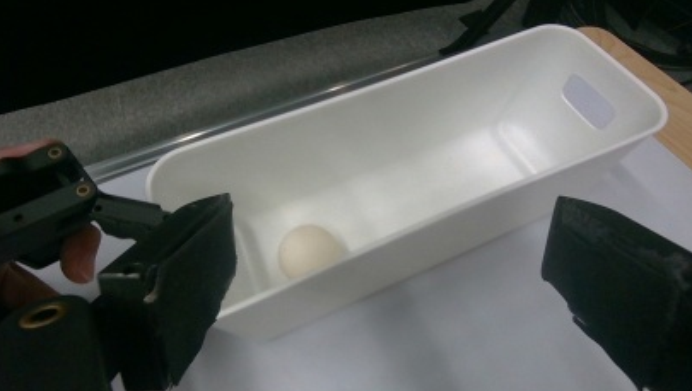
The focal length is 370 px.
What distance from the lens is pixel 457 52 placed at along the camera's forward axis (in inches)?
48.81

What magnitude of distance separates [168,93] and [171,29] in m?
0.263

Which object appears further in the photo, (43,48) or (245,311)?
(43,48)

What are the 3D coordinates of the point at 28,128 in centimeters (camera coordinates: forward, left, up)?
(116.6, 99.3, 20.8)

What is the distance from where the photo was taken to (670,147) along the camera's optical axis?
32.2 cm

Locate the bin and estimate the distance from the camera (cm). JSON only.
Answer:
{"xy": [469, 93], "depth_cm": 26.1}

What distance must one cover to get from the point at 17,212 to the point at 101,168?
1.109m

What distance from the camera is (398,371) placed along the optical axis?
0.227 m

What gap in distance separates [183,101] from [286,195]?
107.9 cm

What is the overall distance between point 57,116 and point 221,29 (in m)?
0.617

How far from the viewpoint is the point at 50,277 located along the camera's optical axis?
0.271 m

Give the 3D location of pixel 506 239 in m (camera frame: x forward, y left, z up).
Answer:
(0.266, -0.116, -0.032)

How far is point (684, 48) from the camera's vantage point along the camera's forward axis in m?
1.226

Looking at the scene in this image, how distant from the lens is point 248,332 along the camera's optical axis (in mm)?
197

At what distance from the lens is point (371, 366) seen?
0.230 metres

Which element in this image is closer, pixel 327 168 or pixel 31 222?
pixel 31 222

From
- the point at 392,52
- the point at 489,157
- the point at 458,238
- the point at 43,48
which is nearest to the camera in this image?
the point at 458,238

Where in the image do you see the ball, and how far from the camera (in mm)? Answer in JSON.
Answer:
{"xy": [308, 248], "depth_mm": 245}

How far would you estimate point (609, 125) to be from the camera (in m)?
0.232
